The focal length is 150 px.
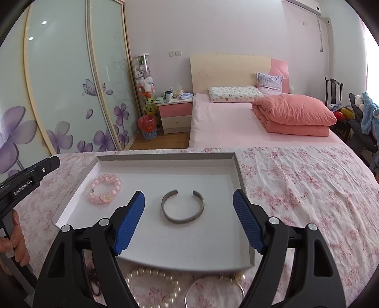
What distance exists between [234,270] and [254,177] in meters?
0.182

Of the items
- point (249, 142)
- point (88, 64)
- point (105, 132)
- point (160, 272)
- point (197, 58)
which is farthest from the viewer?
point (197, 58)

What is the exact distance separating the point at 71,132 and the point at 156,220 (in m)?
1.178

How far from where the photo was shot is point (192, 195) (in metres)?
0.238

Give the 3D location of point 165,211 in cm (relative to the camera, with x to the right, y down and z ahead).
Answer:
(-3.7, 9.1, 21.5)

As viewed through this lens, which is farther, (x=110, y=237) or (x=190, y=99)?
(x=190, y=99)

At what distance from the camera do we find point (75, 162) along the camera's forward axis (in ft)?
1.207

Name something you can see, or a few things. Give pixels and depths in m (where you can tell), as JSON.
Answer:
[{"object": "white pearl string", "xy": [152, 282]}, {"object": "pink beads", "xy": [104, 189], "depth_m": 0.261}, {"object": "pink flowered cloth", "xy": [308, 185], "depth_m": 0.211}, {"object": "open grey metal cuff bracelet", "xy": [183, 209]}, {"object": "shallow white rectangular tray", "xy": [165, 157], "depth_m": 0.294}, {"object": "thin silver ring bangle", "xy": [213, 291]}]

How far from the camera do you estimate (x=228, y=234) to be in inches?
6.82

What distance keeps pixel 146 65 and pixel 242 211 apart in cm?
210.3

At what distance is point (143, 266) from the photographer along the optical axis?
5.48 inches

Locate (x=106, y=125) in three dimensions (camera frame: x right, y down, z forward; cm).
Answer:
(-90.1, -30.6, 139.4)

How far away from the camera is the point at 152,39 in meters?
1.565

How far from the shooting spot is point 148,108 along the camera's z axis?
196.2 cm

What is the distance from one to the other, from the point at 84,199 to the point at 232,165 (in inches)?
12.35

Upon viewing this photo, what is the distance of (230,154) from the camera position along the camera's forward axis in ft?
0.894

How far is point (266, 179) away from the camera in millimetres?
246

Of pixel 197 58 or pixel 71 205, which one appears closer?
pixel 71 205
